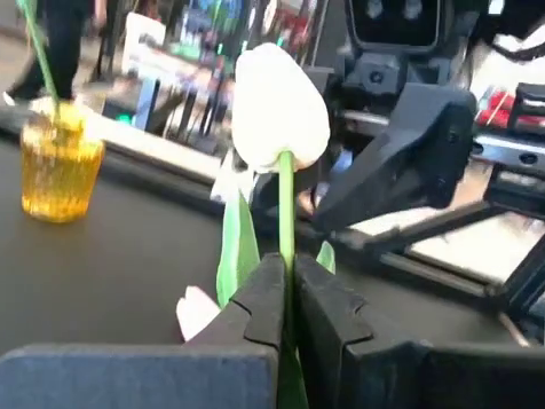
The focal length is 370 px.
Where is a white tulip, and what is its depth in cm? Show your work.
Pixel: (279, 108)
Endpoints: (233, 111), (323, 102)
Size in the image = √((323 - 233)² + (111 - 102)²) = 90 px
True size ≈ 2.8 cm
Depth = focal length · true size / size in the image = 370 · 2.8 / 90 = 11.5 cm
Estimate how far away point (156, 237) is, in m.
0.386
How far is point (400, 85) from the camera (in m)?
0.190
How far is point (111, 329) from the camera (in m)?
0.271
